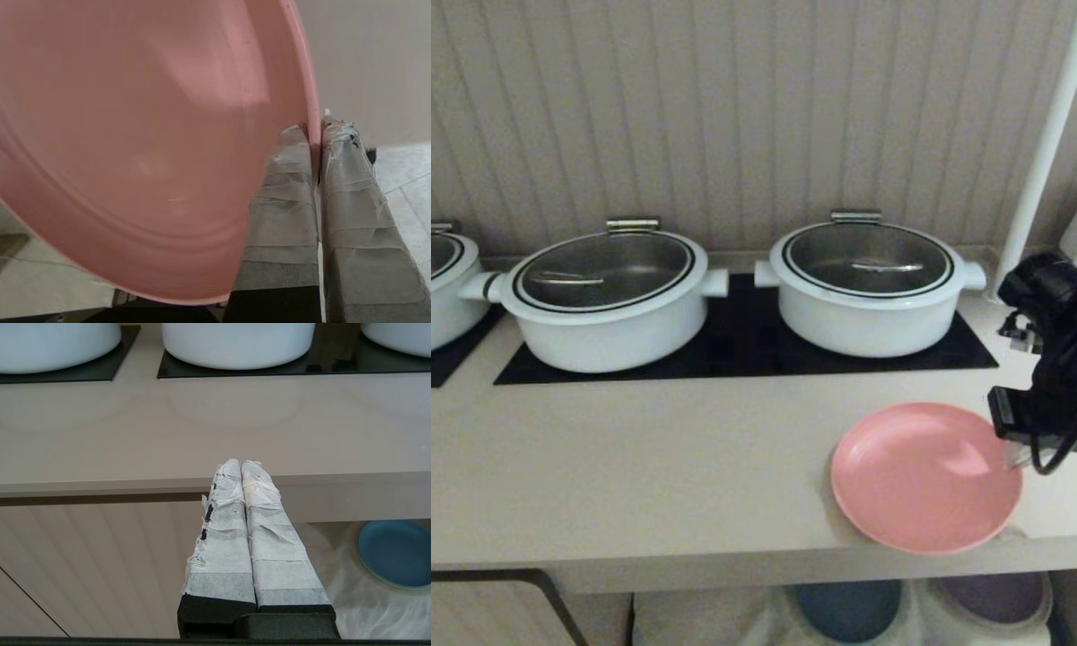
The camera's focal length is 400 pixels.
Question: I'm wondering how far pixel x=163, y=254 is from the plate at pixel x=101, y=103. (in inches)
Answer: 3

Question: I'm wondering how far pixel x=54, y=87 is from pixel x=398, y=8. (in inches)
Answer: 7

Question: I'm wondering how far pixel x=379, y=45 is from pixel x=10, y=251. (in inches)
Answer: 73

Question: I'm wondering how far pixel x=12, y=303 is from pixel x=397, y=204. (in inches)
Answer: 74

Question: The plate at pixel x=101, y=103 — depth, in inches?
Answer: 8

Question: Given pixel x=379, y=45 and pixel x=10, y=251, return the one closer to the camera.
Answer: pixel x=379, y=45

